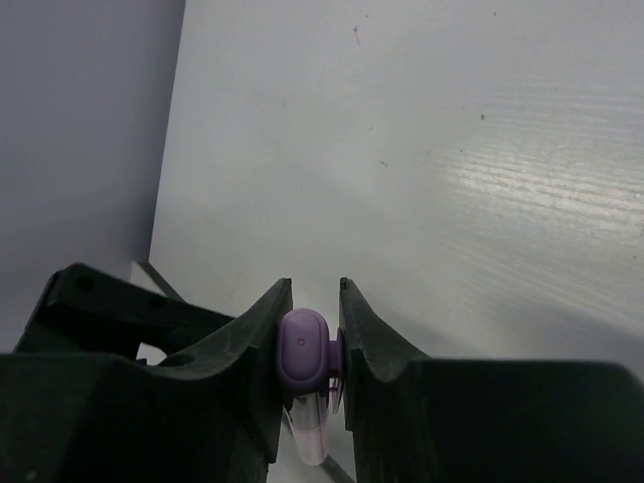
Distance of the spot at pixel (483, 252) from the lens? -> 231 millimeters.
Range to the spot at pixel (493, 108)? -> 229 millimeters.
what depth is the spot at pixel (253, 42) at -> 423 millimeters.
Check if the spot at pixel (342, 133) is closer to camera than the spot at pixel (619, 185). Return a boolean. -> False
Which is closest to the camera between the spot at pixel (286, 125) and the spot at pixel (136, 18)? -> The spot at pixel (286, 125).
